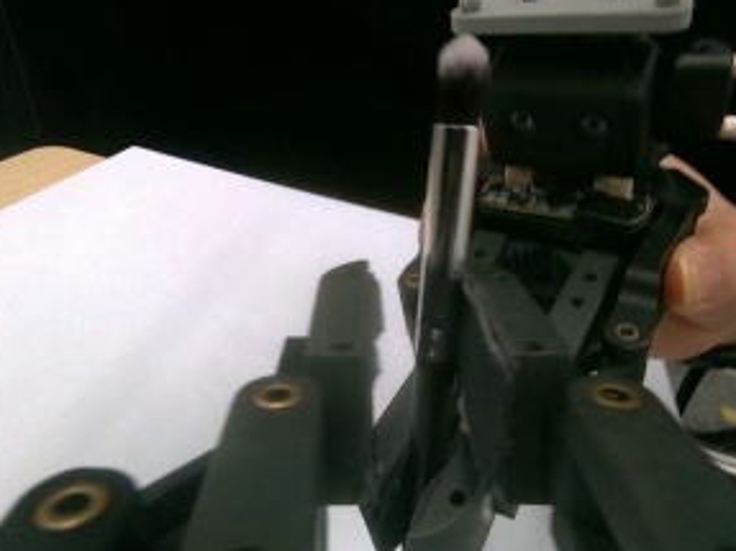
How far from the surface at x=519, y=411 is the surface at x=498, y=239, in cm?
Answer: 10.2 cm
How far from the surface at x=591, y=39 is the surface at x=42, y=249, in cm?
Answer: 37.3 cm
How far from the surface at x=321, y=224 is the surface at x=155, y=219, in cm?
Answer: 13.6 cm
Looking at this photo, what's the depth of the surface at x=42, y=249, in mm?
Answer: 383 mm
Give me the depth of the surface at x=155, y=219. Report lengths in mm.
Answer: 443 mm
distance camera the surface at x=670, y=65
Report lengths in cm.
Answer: 14.4 cm
